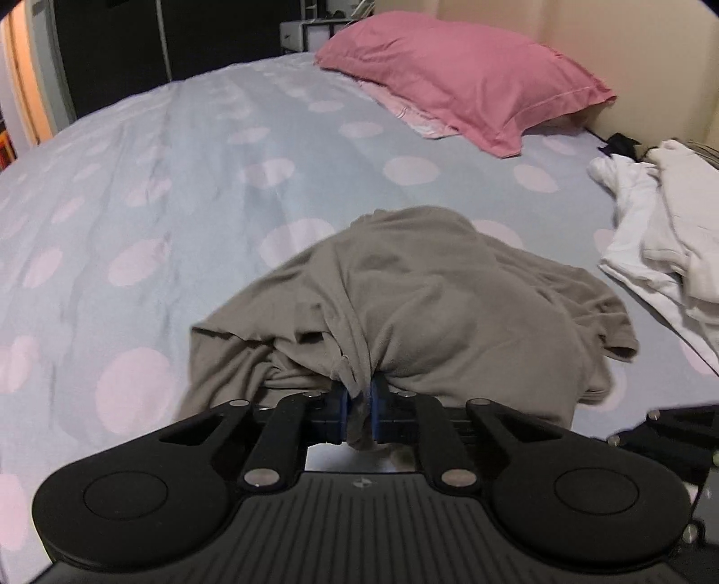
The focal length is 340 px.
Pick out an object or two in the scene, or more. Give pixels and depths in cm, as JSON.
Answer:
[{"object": "bed", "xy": [179, 179], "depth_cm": 38.2}, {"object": "pink pillow", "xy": [463, 76], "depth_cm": 45.6}]

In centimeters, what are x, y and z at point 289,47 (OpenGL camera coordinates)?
(-38.3, 130.5, -134.7)

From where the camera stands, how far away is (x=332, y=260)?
198 millimetres

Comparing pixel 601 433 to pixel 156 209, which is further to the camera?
pixel 156 209

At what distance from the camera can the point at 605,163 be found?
0.37m

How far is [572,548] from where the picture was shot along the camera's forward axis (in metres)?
0.03

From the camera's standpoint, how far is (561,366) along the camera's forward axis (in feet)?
0.48

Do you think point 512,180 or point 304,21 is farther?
point 304,21

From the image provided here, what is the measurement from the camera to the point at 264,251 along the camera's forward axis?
0.939 feet

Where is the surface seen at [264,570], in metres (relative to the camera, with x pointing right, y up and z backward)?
(-0.015, -0.041, -0.037)

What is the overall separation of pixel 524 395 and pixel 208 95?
36.22 inches

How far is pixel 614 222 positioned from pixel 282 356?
0.43m

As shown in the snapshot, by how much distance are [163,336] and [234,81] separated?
2.934ft

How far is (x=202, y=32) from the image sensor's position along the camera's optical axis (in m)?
1.37

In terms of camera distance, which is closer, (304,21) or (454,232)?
(454,232)

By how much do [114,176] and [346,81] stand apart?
56.9 centimetres

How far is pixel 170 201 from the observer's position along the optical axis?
0.35 metres

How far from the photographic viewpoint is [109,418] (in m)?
0.18
